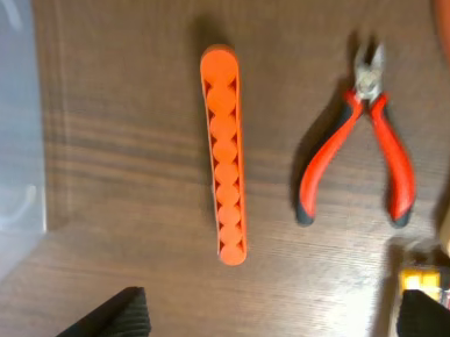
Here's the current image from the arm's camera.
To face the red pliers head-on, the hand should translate 5.2 cm to the right and 2.3 cm up.
